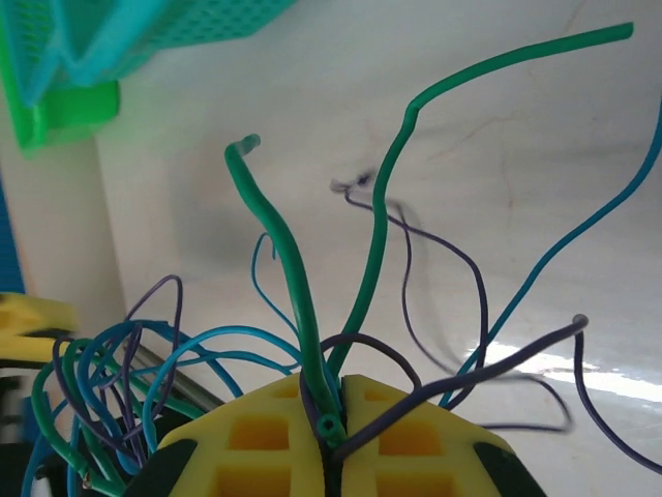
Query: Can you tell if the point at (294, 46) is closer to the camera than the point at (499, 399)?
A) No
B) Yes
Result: A
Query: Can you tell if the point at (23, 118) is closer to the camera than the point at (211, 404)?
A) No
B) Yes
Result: A
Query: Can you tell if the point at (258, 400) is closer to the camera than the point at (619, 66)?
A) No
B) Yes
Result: B
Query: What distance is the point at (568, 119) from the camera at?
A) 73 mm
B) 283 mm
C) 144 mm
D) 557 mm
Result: C
